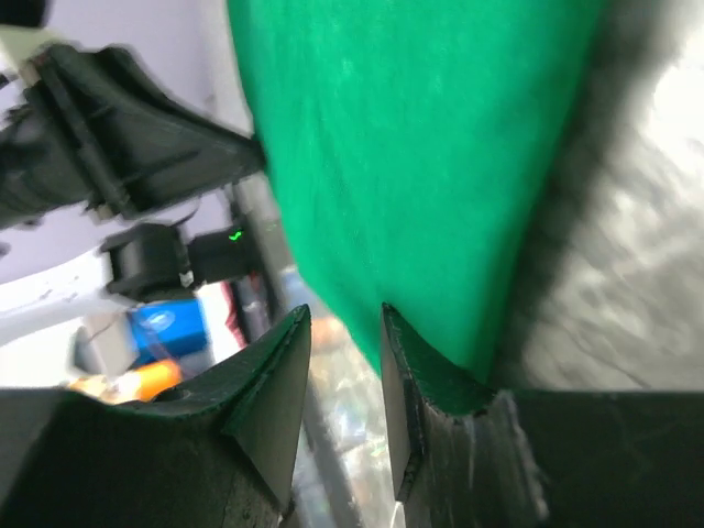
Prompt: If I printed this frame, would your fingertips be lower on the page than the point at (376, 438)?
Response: No.

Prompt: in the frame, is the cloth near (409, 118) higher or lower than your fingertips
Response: The cloth near (409, 118) is higher in the frame.

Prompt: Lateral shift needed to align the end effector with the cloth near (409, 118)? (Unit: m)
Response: My estimate is 0.017 m to the right.

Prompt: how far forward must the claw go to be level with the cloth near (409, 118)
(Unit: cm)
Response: Looks like 0.8 cm.

